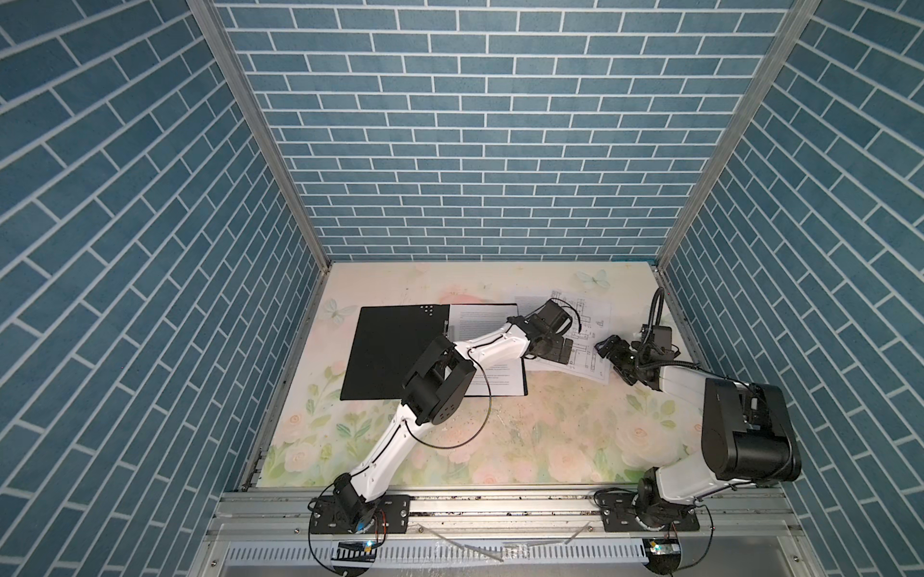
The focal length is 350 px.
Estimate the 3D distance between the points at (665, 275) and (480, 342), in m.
0.931
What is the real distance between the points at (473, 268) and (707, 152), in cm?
75.9
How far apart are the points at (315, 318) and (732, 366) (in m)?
1.192
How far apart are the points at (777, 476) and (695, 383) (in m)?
0.154
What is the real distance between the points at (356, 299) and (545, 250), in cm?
66.0
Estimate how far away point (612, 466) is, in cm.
82.4
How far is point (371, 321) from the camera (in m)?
1.077
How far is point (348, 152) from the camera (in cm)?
96.7
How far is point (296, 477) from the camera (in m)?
0.805
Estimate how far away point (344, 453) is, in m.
0.837
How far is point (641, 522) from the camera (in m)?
0.732
